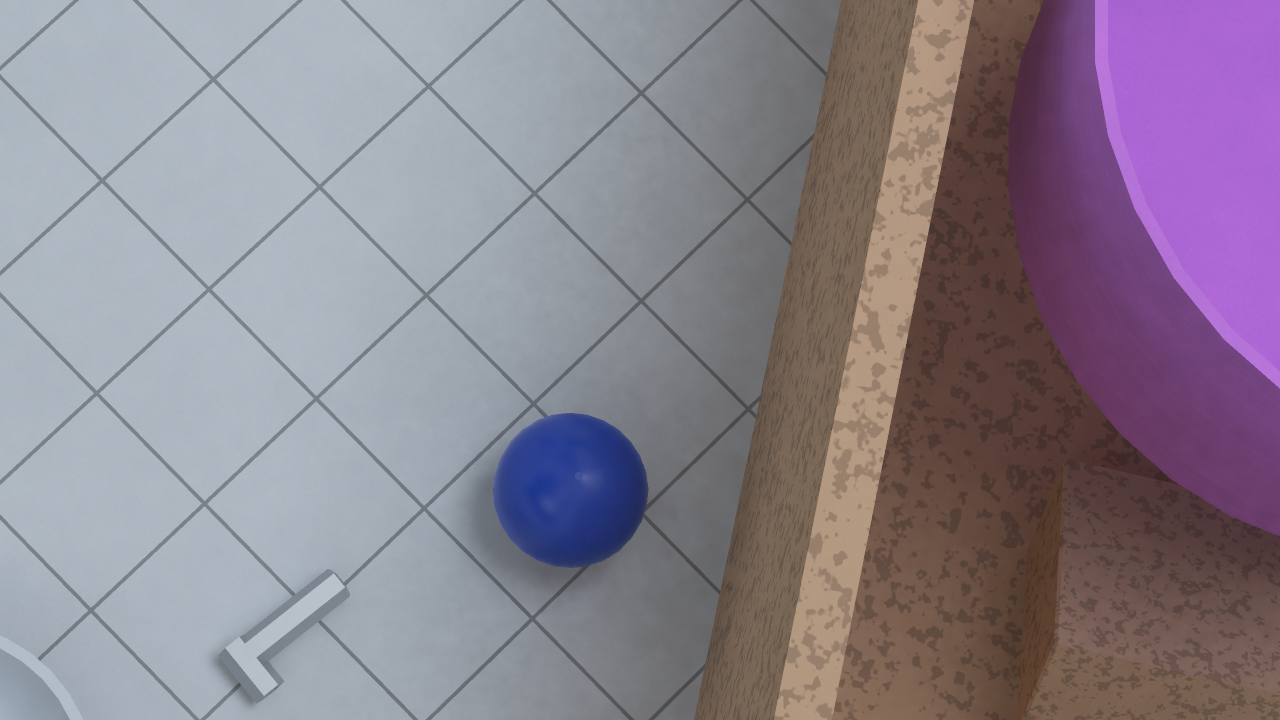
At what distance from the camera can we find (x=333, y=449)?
1.170m

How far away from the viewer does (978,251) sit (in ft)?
3.933

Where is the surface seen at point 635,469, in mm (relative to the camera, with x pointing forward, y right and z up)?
(1145, -1, -28)

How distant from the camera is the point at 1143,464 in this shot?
3.910ft

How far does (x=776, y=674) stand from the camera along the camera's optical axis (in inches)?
39.77

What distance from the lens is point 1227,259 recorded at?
1.107m

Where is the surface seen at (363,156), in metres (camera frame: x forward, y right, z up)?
(1.187, -0.073, 0.054)

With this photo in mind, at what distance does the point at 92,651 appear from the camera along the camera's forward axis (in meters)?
1.151

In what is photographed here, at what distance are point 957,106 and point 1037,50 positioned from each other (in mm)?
123

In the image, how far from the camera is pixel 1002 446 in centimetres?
118.8

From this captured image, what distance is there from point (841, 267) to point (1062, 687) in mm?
131

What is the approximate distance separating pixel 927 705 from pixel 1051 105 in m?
0.193

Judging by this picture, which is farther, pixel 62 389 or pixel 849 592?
pixel 62 389

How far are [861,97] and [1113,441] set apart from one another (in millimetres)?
140

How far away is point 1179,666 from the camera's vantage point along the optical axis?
3.659 feet

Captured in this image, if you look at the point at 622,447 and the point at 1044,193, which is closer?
the point at 1044,193

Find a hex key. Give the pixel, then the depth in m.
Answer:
[280, 634], 1.150 m
